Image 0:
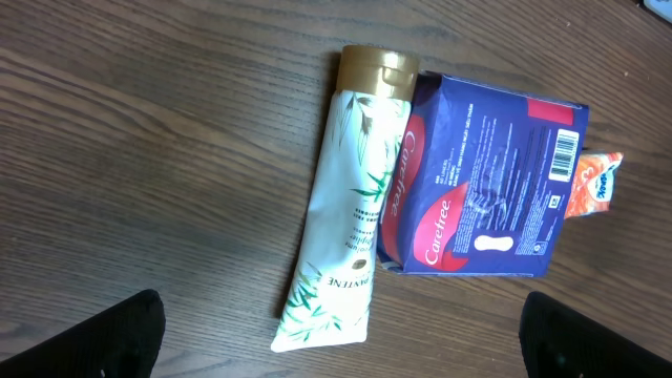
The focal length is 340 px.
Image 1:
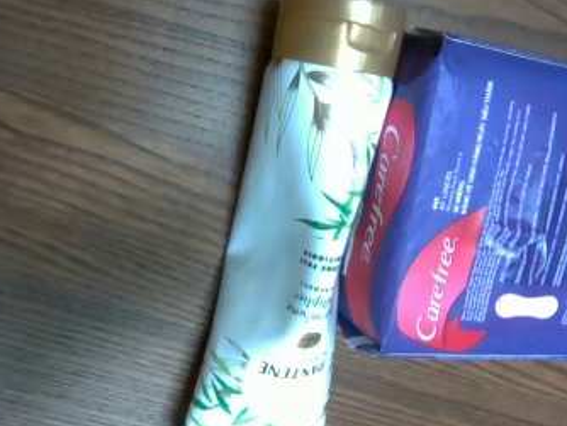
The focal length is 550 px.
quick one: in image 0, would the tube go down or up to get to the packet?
up
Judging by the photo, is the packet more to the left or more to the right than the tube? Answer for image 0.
right
